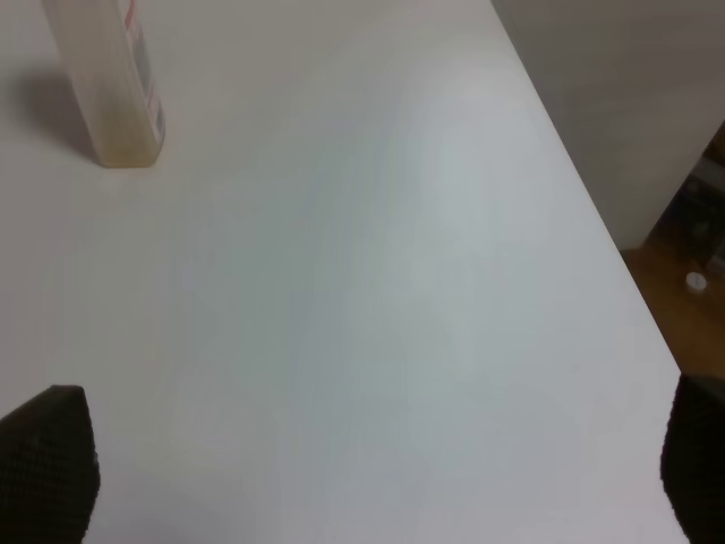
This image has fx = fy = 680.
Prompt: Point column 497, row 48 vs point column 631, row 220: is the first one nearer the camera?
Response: Yes

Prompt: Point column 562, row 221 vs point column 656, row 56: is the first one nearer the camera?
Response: Yes

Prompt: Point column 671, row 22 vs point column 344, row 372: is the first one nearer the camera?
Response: No

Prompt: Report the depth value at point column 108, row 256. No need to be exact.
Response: Approximately 17 inches

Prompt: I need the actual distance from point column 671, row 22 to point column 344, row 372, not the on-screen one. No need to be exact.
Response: Approximately 35 inches

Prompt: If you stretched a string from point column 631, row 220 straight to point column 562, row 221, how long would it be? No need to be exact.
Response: Approximately 42 inches

